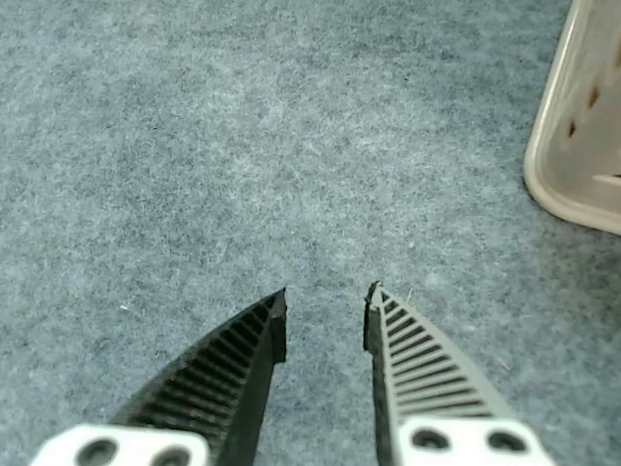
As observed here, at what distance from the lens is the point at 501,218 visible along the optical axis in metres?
0.14

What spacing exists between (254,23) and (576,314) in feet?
0.52

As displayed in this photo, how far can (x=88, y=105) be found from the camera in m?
0.19

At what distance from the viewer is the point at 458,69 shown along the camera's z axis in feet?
0.53

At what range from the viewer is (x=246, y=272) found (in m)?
0.15

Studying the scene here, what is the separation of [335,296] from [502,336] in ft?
0.17

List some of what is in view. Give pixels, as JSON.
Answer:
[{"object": "basket", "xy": [589, 123]}]

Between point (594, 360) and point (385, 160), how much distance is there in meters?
0.09

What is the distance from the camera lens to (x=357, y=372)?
0.14 m

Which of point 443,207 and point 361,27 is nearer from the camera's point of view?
point 443,207

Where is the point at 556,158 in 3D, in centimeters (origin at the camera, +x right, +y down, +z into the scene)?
(7.6, -2.3, 13.9)

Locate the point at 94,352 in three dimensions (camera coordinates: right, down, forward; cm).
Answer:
(-7.5, 4.2, 15.7)

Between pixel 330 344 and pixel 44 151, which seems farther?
pixel 44 151

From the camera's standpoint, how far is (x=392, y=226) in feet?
0.49

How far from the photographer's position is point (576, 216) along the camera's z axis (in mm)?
140

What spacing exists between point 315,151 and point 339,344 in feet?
0.23

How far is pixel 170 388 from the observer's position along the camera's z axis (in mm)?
85

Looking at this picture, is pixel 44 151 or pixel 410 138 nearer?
pixel 410 138
